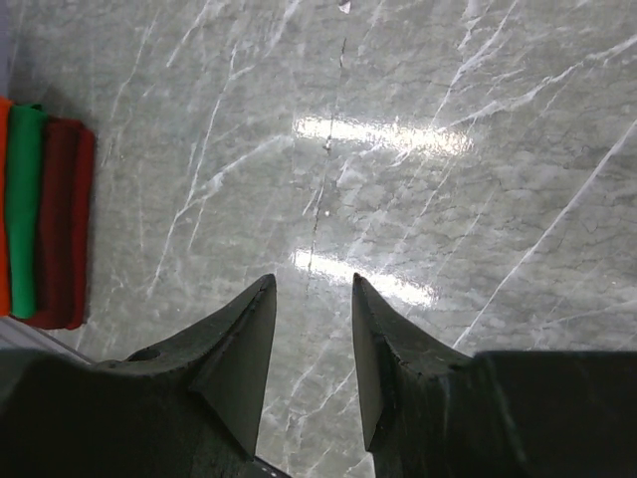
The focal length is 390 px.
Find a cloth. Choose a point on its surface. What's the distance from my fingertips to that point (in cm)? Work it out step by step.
Where the fingertips would meet: pixel (312, 285), depth ≈ 14.9 cm
Cloth: pixel (27, 119), depth ≈ 40.3 cm
Ahead = object depth - fingertip depth = 40.3 - 14.9 = 25.4 cm
Right of the fingertips ≈ -30.7 cm
Down from the fingertips ≈ -14.0 cm
Distance = √(ahead² + right² + down²) = √(25.4² + (-30.7)² + (-14.0)²) = 42.2 cm
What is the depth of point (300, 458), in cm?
36.3
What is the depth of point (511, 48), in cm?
25.1
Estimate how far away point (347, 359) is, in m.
0.329
